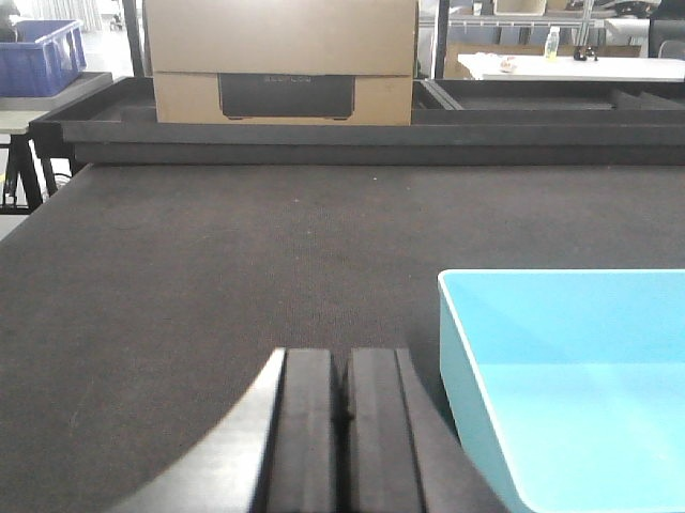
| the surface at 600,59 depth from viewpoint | 244.1 cm |
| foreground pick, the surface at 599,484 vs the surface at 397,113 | The surface at 599,484 |
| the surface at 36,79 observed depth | 142.2 cm |
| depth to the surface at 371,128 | 95.6 cm |
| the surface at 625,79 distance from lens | 202.8 cm |
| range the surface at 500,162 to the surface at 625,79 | 138.0 cm |
